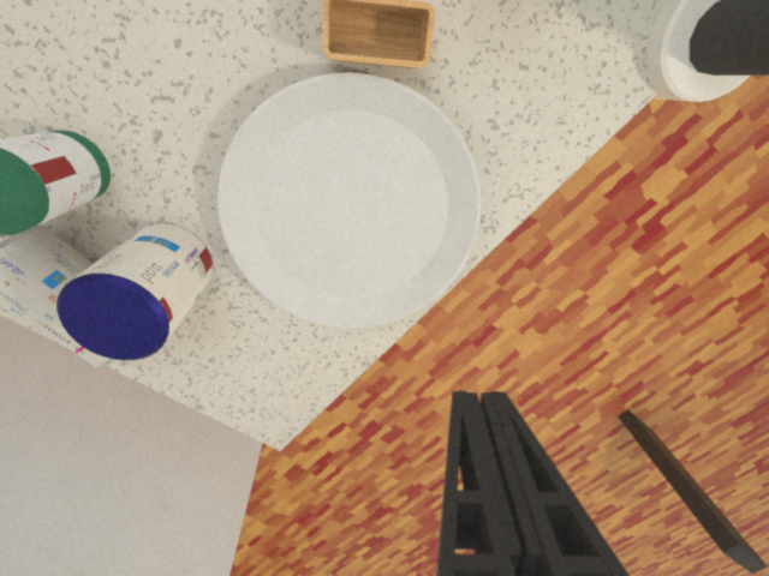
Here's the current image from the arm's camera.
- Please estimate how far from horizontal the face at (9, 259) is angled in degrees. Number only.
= 36
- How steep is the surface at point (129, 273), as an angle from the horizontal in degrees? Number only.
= 89
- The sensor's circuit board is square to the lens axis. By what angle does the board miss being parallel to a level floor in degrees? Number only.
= 29
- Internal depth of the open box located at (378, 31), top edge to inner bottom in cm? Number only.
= 3.3
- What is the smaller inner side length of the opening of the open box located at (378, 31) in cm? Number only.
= 3.1
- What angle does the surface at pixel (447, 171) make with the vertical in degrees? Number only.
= 59
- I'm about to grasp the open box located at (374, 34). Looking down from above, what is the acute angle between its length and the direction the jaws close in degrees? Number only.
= 4
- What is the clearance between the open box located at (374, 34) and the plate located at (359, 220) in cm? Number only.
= 0.7
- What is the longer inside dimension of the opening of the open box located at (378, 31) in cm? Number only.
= 6.7
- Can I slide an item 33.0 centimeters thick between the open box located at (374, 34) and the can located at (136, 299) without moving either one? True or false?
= False.
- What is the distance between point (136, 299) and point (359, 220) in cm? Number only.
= 18.8
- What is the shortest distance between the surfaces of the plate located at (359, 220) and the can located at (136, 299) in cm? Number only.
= 2.5
